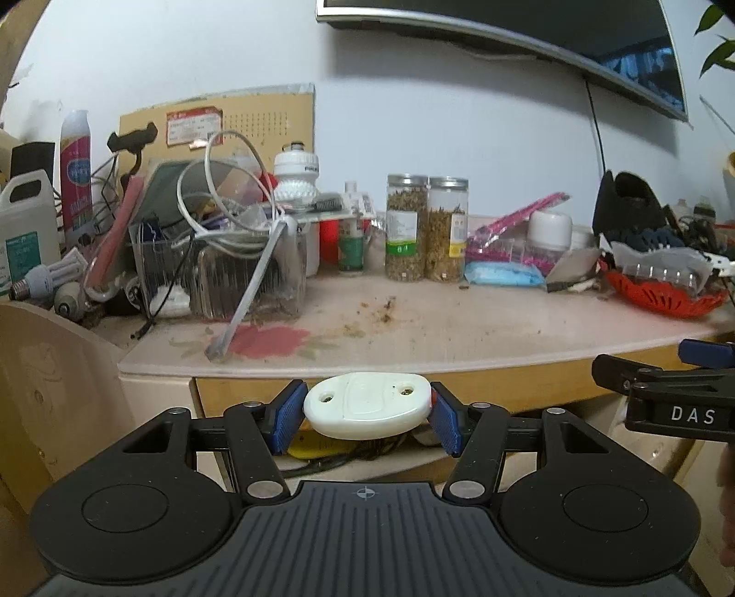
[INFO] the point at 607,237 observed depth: 42.7 centimetres
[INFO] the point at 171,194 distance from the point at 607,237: 60.5 centimetres
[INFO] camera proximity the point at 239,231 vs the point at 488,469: the point at 488,469
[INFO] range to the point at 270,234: 28.8 centimetres
